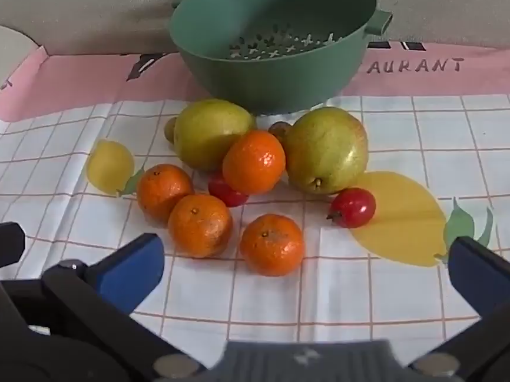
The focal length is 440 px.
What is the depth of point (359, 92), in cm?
41.6
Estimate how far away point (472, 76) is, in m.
0.423
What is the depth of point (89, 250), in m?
0.314
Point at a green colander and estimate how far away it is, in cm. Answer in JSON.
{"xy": [270, 39], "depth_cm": 49.4}
